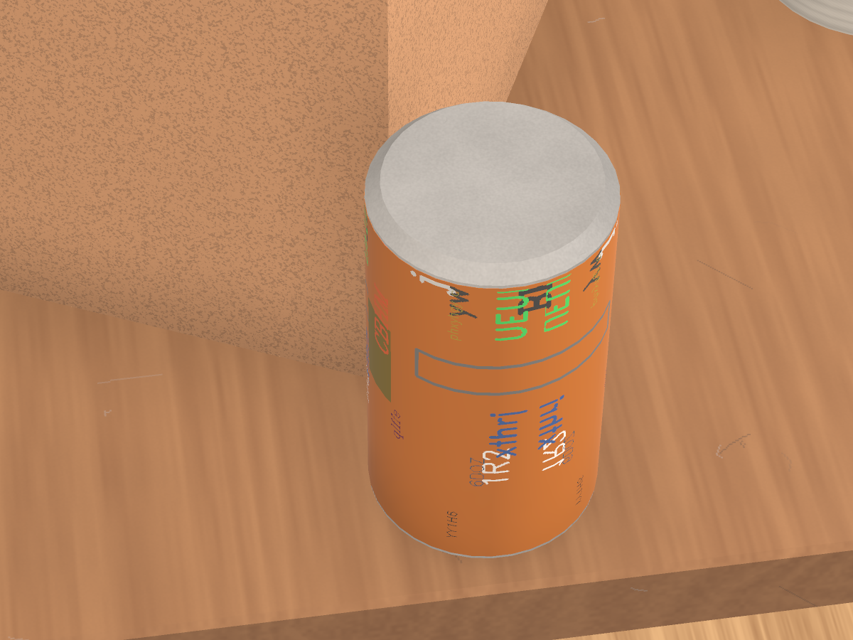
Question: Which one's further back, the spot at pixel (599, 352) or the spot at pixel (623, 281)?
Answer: spot at pixel (623, 281)

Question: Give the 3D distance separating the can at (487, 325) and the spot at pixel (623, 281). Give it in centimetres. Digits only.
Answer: 16

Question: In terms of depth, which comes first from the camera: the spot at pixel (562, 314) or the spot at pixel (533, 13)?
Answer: spot at pixel (562, 314)

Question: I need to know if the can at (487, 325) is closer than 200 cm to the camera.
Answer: Yes

